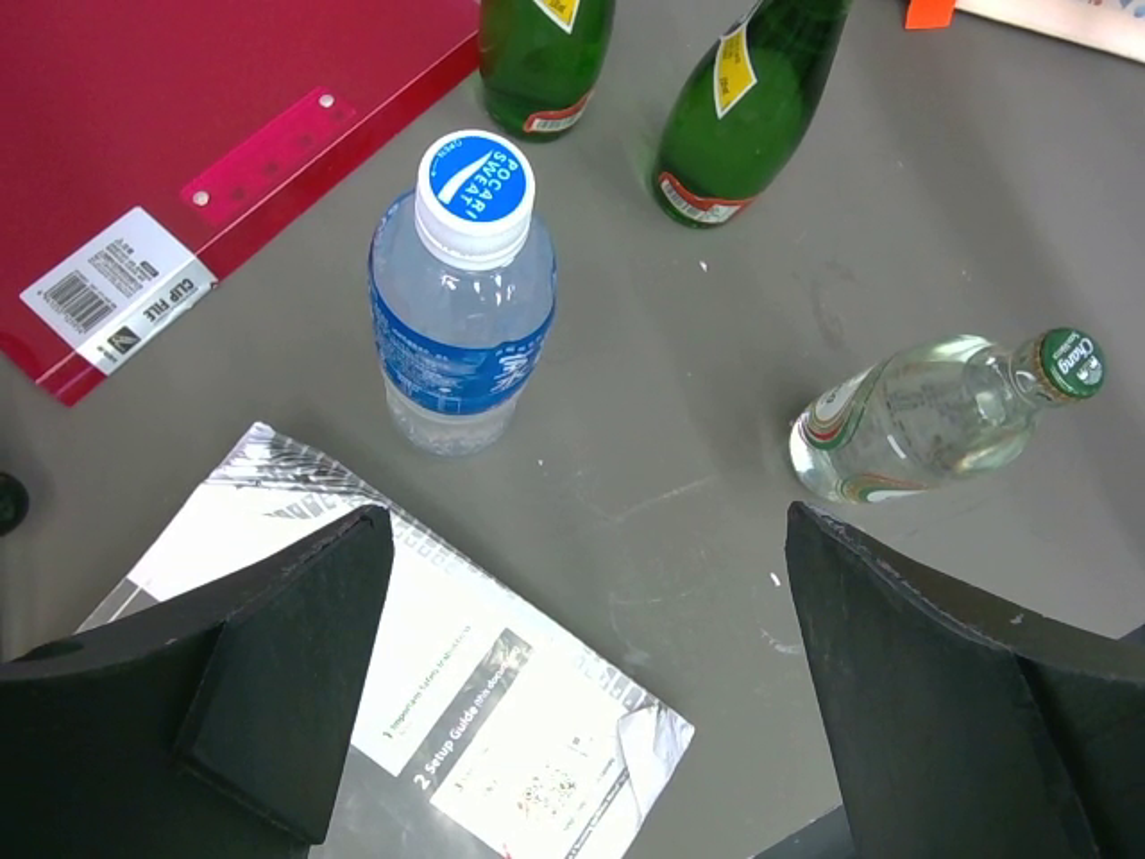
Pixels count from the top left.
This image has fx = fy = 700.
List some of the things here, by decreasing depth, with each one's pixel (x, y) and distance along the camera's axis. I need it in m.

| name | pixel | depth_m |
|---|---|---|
| red folder | [149, 151] | 0.360 |
| green glass bottle | [541, 61] | 0.347 |
| green glass bottle | [748, 104] | 0.324 |
| black round object | [13, 493] | 0.290 |
| clear glass bottle | [929, 416] | 0.287 |
| plastic water bottle | [462, 278] | 0.192 |

